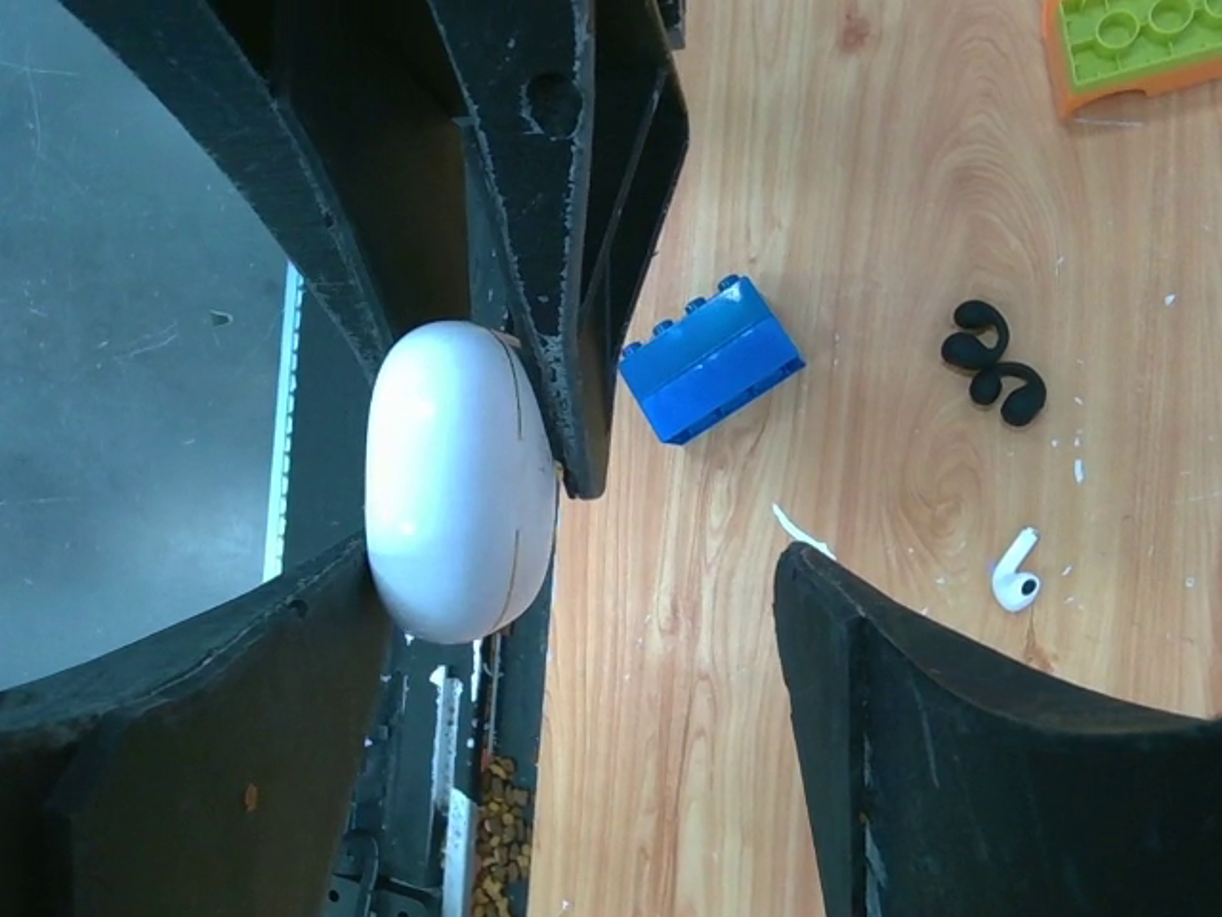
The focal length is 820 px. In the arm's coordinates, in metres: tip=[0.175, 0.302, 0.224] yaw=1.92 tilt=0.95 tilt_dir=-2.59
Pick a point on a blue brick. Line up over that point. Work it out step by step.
Blue brick: at (720, 354)
Where the gripper would land: (581, 552)
Offset right in the image ≈ -0.003 m
Offset up in the image ≈ 0.064 m
Image right, in the arm's axes = (cos(yaw), sin(yaw)) = (cos(1.92), sin(1.92)) = (-0.342, 0.940)
Image up, in the arm's axes = (-sin(yaw), cos(yaw)) = (-0.940, -0.342)
Move = offset right · image right + offset up · image up = -0.003 · (-0.342, 0.940) + 0.064 · (-0.940, -0.342) = (-0.059, -0.025) m
Goal = tip + move = (0.175, 0.302) + (-0.059, -0.025) = (0.116, 0.277) m
Distance to move = √((-0.059)² + (-0.025)²) = 0.064 m
Lined up to begin with (within 0.02 m)? 0.064 ≥ 0.02, so no
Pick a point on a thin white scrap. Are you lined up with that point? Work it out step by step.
Thin white scrap: at (781, 516)
Where the gripper would land: (581, 552)
Offset right in the image ≈ 0.017 m
Offset up in the image ≈ -0.001 m
Image right, in the arm's axes = (cos(yaw), sin(yaw)) = (cos(1.92), sin(1.92)) = (-0.342, 0.940)
Image up, in the arm's axes = (-sin(yaw), cos(yaw)) = (-0.940, -0.342)
Move = offset right · image right + offset up · image up = 0.017 · (-0.342, 0.940) + (-0.001) · (-0.940, -0.342) = (-0.005, 0.016) m
Goal = tip + move = (0.175, 0.302) + (-0.005, 0.016) = (0.170, 0.318) m
Distance to move = √((-0.005)² + 0.016²) = 0.017 m
Lined up (within 0.02 m)? 0.017 < 0.02, so yes
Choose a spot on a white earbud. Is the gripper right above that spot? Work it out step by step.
White earbud: at (1012, 583)
Where the gripper would land: (581, 552)
Offset right in the image ≈ 0.104 m
Offset up in the image ≈ -0.025 m
Image right, in the arm's axes = (cos(yaw), sin(yaw)) = (cos(1.92), sin(1.92)) = (-0.342, 0.940)
Image up, in the arm's axes = (-sin(yaw), cos(yaw)) = (-0.940, -0.342)
Move = offset right · image right + offset up · image up = 0.104 · (-0.342, 0.940) + (-0.025) · (-0.940, -0.342) = (-0.012, 0.106) m
Goal = tip + move = (0.175, 0.302) + (-0.012, 0.106) = (0.163, 0.408) m
Distance to move = √((-0.012)² + 0.106²) = 0.107 m
Lined up (within 0.02 m)? 0.107 ≥ 0.02, so no
